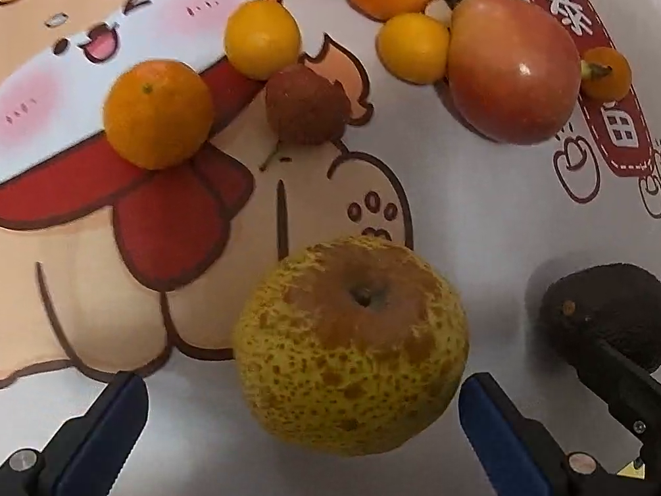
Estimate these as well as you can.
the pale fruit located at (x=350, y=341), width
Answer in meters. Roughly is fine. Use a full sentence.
To fit around the pale fruit located at (x=350, y=341), the fingers should spread 0.06 meters.
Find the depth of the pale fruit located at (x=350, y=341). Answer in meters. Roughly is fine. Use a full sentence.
The picture puts the pale fruit located at (x=350, y=341) at a depth of 0.10 meters.
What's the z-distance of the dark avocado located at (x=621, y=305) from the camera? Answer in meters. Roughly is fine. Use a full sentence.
As far as I can tell, the dark avocado located at (x=621, y=305) is 0.13 meters from the camera.
